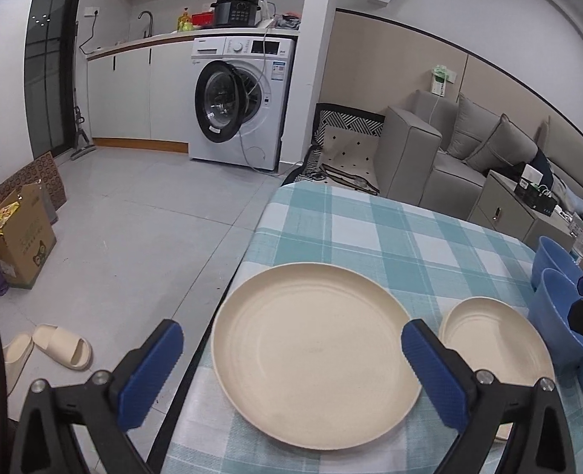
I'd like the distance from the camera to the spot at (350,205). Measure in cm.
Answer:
47.3 centimetres
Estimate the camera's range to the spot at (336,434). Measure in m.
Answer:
0.159 metres
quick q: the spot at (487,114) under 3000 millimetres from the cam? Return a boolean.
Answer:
True
